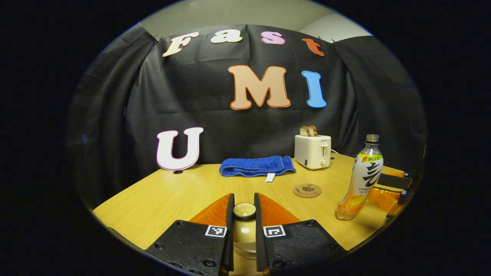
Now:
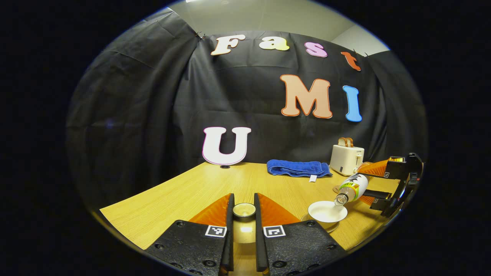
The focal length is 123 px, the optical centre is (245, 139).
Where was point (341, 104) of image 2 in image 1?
[300, 90]
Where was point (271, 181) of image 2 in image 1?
[222, 185]
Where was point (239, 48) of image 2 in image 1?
[190, 46]
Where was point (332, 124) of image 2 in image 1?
[291, 112]
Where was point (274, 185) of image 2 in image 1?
[225, 189]
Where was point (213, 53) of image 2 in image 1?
[164, 54]
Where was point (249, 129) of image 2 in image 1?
[201, 129]
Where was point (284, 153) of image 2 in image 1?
[241, 150]
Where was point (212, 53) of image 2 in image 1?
[164, 54]
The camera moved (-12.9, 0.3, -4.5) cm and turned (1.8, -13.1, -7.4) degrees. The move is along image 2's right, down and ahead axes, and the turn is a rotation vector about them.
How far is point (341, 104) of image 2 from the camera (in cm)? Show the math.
Match in image 1: (300, 90)
Lens distortion: too large to triangulate
Depth by eye ≈ 66.6 cm
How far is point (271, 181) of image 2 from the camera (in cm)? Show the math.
Match in image 1: (222, 185)
Lens distortion: too large to triangulate
Depth by eye ≈ 47.6 cm
